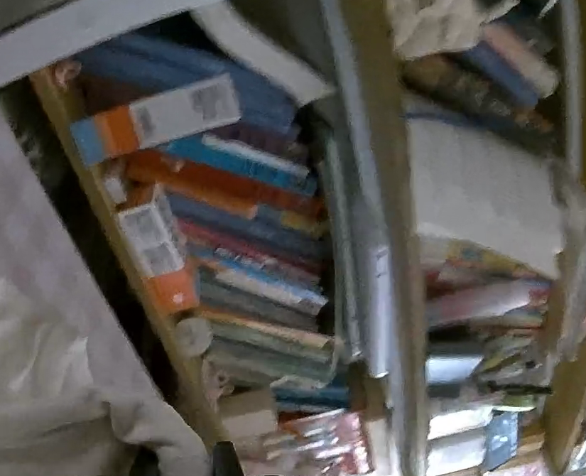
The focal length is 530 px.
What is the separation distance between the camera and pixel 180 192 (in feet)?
1.811

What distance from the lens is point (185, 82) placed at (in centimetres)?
50.0

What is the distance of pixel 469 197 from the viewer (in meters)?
0.479

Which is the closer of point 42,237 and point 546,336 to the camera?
point 42,237

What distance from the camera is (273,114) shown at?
541 millimetres

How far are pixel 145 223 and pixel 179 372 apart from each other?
205mm

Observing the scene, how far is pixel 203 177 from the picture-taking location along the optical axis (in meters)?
0.556

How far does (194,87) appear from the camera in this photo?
43.3cm

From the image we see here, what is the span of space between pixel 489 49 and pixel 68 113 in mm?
409

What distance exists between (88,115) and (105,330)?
21.7cm

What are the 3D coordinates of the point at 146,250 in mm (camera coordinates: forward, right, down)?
(528, -148, 11)

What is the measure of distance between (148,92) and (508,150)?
380mm

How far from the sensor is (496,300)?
0.663m

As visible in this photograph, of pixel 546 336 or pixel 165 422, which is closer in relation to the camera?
pixel 165 422

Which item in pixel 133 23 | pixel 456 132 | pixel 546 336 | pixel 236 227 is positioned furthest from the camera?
pixel 546 336

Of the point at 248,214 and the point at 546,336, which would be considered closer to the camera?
the point at 248,214

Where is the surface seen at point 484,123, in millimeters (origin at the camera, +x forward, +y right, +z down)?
(544, 209, -127)

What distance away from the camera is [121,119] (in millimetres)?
434

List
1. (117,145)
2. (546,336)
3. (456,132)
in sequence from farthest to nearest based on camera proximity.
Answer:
(546,336), (456,132), (117,145)

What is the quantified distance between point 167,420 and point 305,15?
567 mm

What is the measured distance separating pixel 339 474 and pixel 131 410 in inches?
33.10

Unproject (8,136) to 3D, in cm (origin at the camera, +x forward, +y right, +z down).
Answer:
(39.1, -22.9, -9.3)

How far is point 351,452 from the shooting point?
0.854 metres
